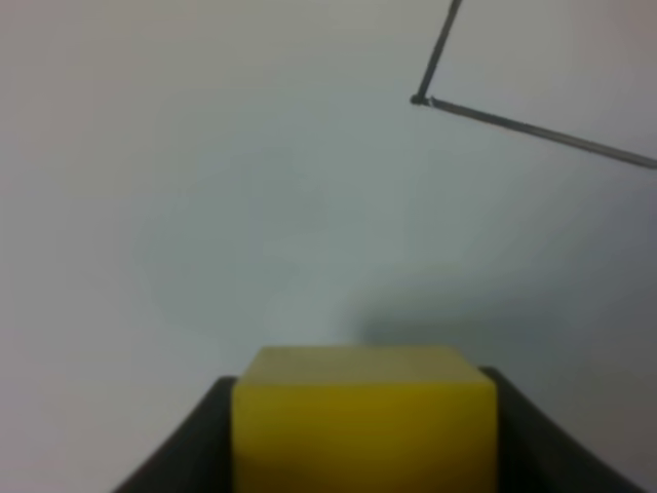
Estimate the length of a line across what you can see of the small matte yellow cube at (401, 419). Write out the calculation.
True size ≈ 3.9 cm
Edges: (232, 419), (496, 419)
Size in the image = 496 - 232 = 264 px
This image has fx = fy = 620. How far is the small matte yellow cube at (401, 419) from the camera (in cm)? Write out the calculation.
Depth = focal length * true size / size in the image = 620 * 3.9 / 264 = 9.2 cm
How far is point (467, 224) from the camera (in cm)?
17.5
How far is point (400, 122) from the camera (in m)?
0.183
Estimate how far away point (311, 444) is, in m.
0.091
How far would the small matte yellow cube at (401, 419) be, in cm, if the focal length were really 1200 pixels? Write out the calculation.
Depth = focal length * true size / size in the image = 1200 * 3.9 / 264 = 17.7 cm
